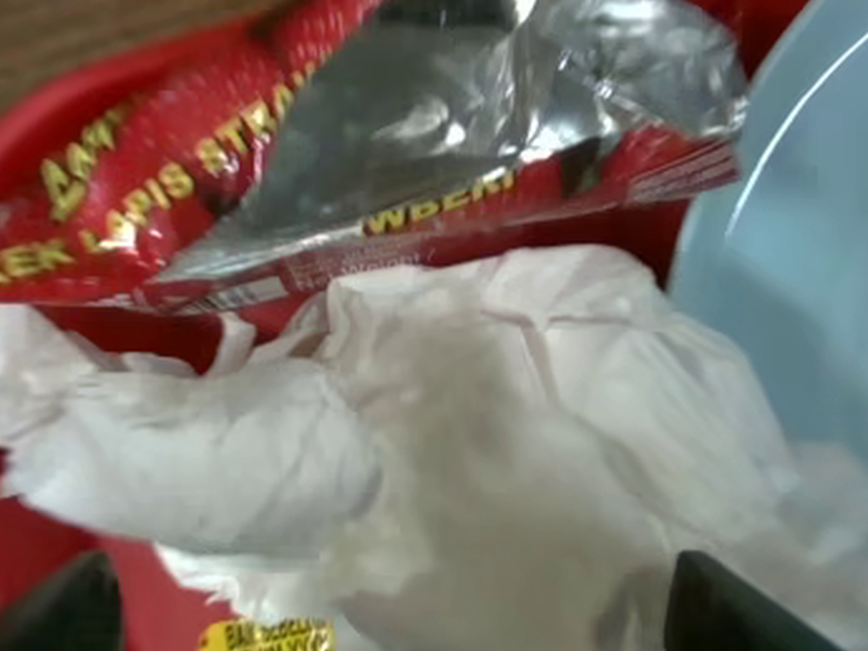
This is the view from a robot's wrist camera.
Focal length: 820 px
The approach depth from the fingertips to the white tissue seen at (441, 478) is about 9 mm.
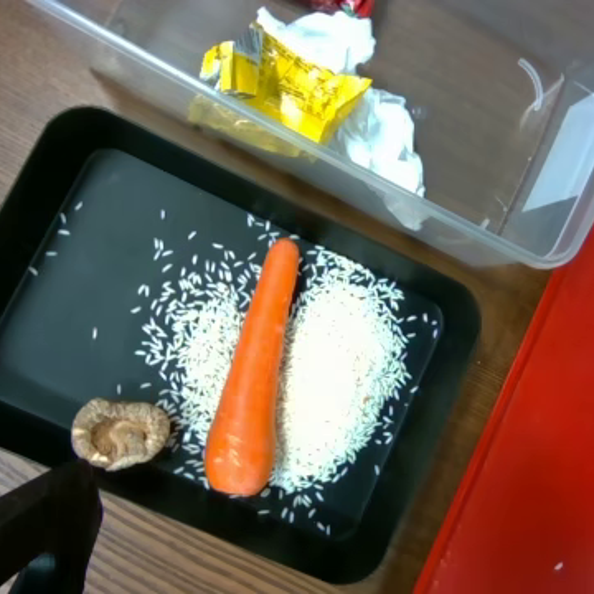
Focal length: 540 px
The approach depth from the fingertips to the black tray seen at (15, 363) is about 193 mm.
